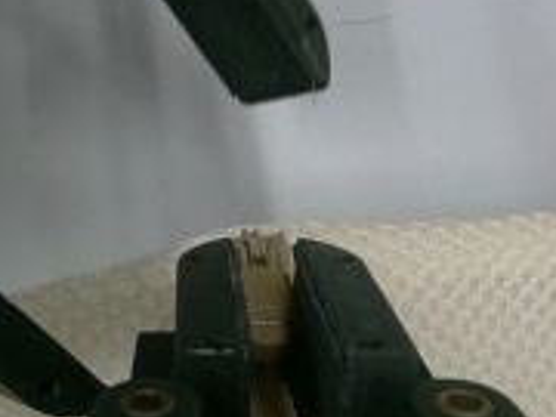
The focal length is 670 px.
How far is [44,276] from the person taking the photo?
154mm

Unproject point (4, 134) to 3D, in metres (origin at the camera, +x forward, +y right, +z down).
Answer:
(0.163, -0.068, -0.019)

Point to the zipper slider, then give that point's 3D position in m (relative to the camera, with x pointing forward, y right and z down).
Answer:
(264, 254), at (0.099, -0.002, 0.007)

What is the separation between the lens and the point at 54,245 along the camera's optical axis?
15.6cm

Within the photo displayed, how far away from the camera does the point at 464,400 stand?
70mm

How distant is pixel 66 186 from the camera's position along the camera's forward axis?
160 millimetres

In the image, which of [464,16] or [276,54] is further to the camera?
[464,16]

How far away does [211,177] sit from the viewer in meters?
0.16

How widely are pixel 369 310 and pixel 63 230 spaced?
0.10m

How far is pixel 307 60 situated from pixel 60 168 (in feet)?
0.23

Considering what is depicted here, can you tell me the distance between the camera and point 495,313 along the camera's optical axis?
0.515 ft

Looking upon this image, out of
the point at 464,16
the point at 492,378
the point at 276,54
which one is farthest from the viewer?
the point at 464,16

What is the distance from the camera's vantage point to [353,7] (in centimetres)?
17.9

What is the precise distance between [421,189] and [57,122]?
91mm

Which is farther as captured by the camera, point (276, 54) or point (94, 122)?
point (94, 122)

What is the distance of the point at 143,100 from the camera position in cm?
16.8

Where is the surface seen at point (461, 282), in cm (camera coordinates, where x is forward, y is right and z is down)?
(16.0, 4.2, 1.7)

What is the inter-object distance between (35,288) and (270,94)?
0.07 meters
